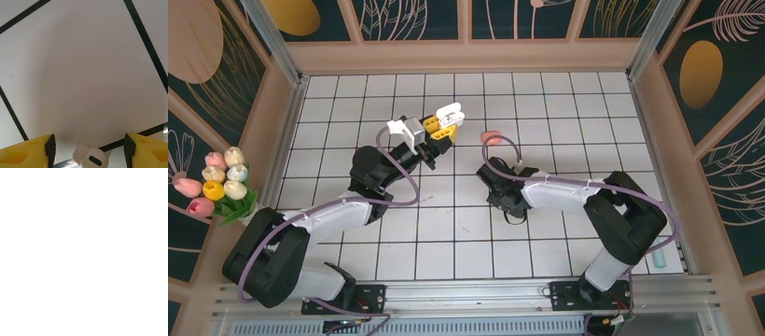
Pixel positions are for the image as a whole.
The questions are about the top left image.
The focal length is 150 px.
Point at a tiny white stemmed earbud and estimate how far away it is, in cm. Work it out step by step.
Position in the image: (91, 160)
Edges: (74, 151), (106, 167)
Span in pixels = √((106 - 74)² + (167 - 151)²) = 36 px
True span ≈ 2.4 cm
Distance = focal length × true span / span in pixels = 150 × 2.4 / 36 = 10.0 cm
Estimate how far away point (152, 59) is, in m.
0.09
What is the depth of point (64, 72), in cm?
9.5
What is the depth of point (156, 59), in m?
0.08
